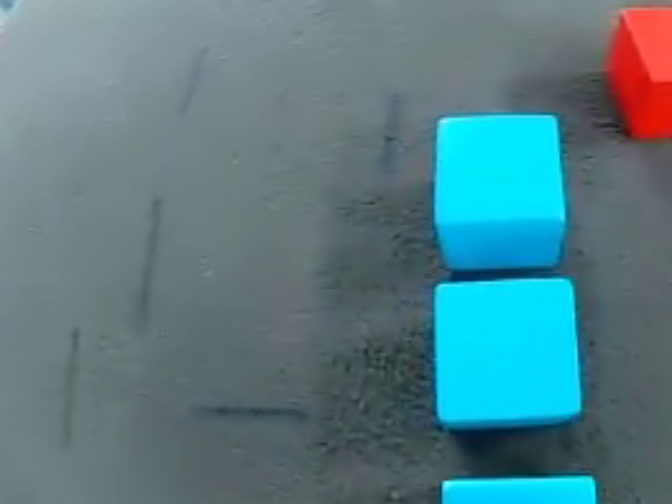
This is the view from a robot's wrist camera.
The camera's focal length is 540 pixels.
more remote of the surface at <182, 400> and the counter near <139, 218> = counter near <139, 218>
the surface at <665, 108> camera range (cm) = 13.3
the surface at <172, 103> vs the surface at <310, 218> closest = surface at <310, 218>
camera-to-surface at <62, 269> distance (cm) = 19.9
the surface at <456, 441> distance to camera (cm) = 13.2
